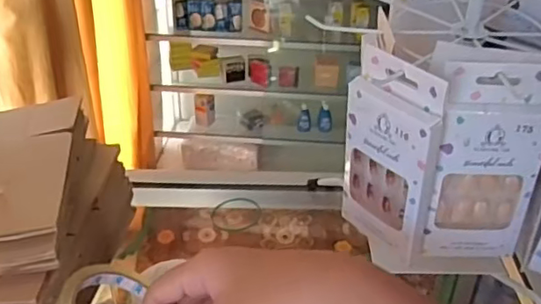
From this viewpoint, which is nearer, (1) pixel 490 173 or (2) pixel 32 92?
(1) pixel 490 173

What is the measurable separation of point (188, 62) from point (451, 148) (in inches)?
70.82

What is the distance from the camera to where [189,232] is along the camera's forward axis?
81.45 inches

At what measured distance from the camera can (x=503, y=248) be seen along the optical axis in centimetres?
40.3

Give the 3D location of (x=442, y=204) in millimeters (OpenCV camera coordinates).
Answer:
(117, 36, 393)

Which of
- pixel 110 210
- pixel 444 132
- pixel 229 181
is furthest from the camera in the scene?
pixel 229 181

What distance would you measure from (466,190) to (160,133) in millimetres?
1866

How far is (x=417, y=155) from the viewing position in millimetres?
353

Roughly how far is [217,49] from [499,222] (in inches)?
65.47

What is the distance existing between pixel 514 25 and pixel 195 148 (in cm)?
173.8

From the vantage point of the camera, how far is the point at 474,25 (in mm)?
395

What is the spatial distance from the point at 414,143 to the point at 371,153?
42 millimetres

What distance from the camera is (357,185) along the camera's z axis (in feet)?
1.376

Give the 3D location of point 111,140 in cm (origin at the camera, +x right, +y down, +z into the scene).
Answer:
(-45.0, -3.4, 163.1)

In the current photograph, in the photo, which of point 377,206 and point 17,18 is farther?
point 17,18

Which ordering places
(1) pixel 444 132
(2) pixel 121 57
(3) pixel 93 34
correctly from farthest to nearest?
(2) pixel 121 57
(3) pixel 93 34
(1) pixel 444 132

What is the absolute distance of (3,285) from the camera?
38.6 cm

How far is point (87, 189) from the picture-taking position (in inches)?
19.20

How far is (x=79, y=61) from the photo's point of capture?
127.2cm

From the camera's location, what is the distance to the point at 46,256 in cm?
38.8

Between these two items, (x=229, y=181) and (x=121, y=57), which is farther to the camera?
(x=121, y=57)

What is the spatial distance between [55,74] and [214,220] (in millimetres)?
953

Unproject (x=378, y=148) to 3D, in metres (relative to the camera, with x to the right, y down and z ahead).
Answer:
(0.072, -0.003, 0.379)
